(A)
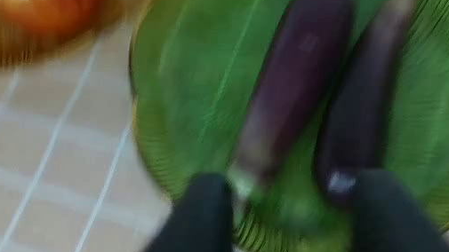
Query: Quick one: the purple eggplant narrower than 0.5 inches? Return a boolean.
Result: false
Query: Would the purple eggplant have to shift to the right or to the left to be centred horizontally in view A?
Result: left
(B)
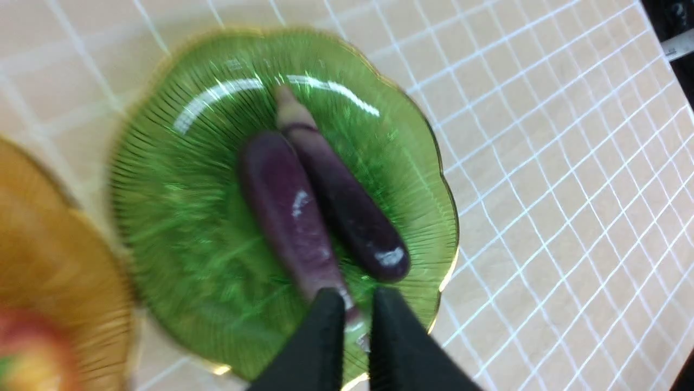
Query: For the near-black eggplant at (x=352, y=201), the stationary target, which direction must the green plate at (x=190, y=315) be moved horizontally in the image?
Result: right
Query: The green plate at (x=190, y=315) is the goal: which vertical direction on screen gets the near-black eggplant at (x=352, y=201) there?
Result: down
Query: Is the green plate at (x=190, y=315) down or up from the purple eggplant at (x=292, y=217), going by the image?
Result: down
